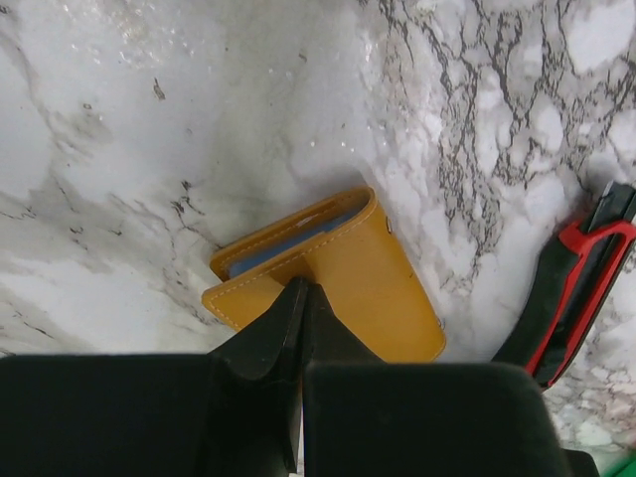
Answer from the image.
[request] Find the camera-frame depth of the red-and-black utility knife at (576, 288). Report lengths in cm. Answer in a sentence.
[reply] Looking through the camera, the red-and-black utility knife at (576, 288) is about 18.2 cm away.
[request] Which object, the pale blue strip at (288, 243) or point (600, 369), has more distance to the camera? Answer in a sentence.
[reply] Checking the pale blue strip at (288, 243) against point (600, 369), the farther from the camera turns out to be point (600, 369).
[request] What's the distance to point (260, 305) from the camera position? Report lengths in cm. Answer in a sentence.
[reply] Looking through the camera, point (260, 305) is about 15.4 cm away.
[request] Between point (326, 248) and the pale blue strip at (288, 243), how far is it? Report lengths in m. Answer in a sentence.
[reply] As the crow flies, the pale blue strip at (288, 243) to point (326, 248) is 0.018 m.
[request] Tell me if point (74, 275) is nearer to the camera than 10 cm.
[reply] nope
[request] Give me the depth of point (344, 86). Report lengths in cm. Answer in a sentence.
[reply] The distance from the camera to point (344, 86) is 12.3 cm.
